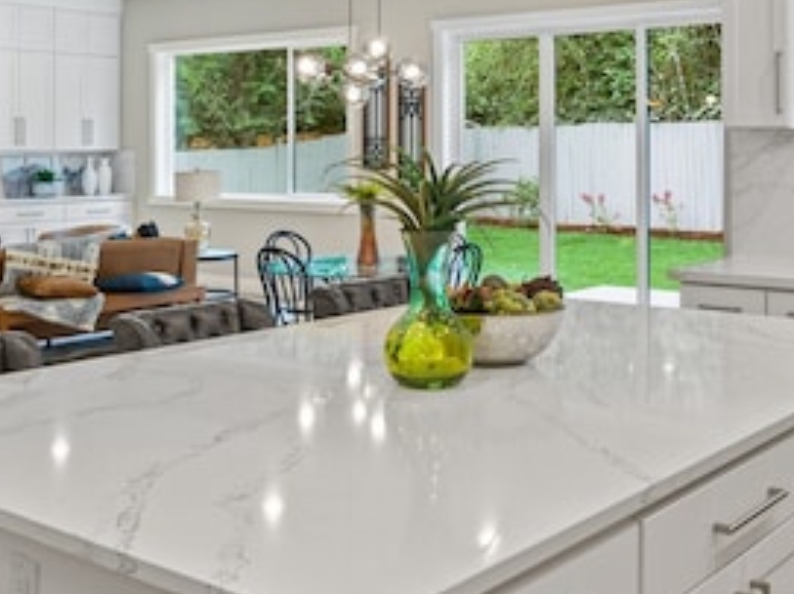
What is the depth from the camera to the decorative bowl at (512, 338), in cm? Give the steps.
Edge pixels: (461, 318), (564, 314)
True size parallel to the image plane ≈ 21.1 cm
Apparent size = sqrt((564 - 461)^2 + (318 - 314)^2) = 103 px
Focal length ≈ 1080 px
Depth = focal length * true size / apparent size = 1080 * 21.1 / 103 = 221.2 cm
